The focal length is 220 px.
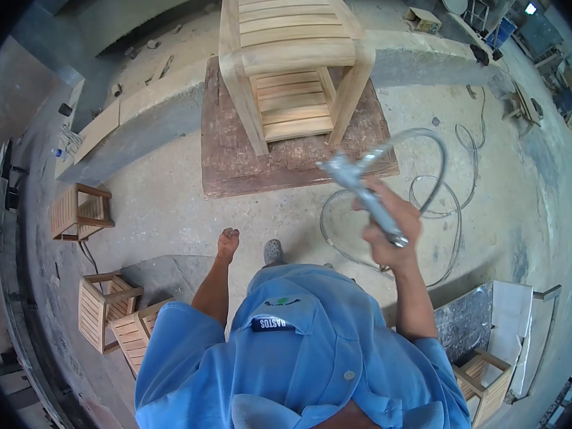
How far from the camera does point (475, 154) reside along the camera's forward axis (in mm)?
1351

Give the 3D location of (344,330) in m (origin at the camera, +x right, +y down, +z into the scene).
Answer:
(0.075, 0.148, 0.247)

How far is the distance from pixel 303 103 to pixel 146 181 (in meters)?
1.379

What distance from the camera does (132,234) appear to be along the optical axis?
4.629ft

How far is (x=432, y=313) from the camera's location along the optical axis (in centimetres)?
29.0

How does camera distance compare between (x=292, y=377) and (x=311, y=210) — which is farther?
(x=311, y=210)

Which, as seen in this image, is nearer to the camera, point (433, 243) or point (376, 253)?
point (376, 253)

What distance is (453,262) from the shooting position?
1.259 meters

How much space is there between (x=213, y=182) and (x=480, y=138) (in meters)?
2.277

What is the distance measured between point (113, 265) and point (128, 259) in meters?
0.219

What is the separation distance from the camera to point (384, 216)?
0.667 ft

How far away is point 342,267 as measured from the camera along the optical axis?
137.1cm

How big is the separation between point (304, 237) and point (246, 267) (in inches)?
16.04

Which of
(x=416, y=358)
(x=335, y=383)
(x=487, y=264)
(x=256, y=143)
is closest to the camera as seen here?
(x=335, y=383)

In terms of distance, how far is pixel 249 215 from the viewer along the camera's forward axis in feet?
4.588

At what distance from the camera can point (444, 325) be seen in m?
0.983

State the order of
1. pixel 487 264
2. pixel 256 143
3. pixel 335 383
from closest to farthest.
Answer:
pixel 335 383
pixel 256 143
pixel 487 264

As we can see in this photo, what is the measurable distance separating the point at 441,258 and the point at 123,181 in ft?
8.302

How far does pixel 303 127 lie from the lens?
0.637 metres

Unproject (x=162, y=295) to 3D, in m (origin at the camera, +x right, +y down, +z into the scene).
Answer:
(-0.928, 0.604, 1.381)

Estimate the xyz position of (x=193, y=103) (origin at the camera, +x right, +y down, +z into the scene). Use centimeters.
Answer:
(-56.5, -67.2, 113.0)

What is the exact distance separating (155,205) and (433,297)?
7.108 feet
